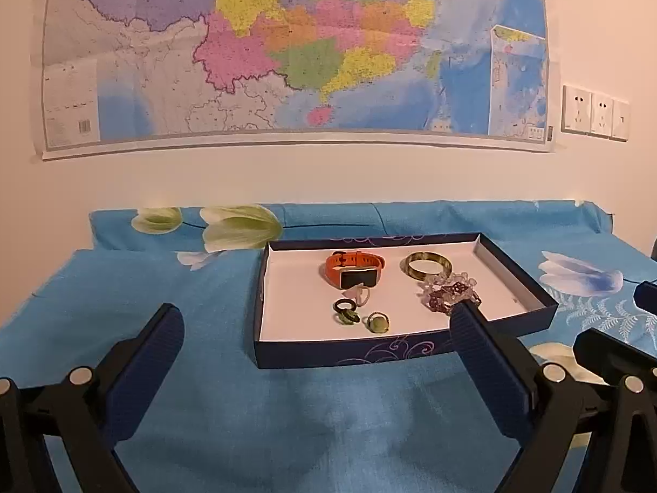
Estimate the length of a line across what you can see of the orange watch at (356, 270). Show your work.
Actual size ≈ 6.4 cm
Opposite edges: (324, 270), (382, 270)
Apparent size = 382 - 324 = 58 px
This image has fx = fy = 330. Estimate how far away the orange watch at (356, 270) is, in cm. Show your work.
Depth = focal length · actual size / apparent size = 330 · 6.4 / 58 = 36.4 cm
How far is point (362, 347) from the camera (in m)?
0.248
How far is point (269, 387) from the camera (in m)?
0.232
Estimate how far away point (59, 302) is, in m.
0.296
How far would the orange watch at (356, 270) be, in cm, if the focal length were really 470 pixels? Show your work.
Depth = focal length · actual size / apparent size = 470 · 6.4 / 58 = 51.9 cm
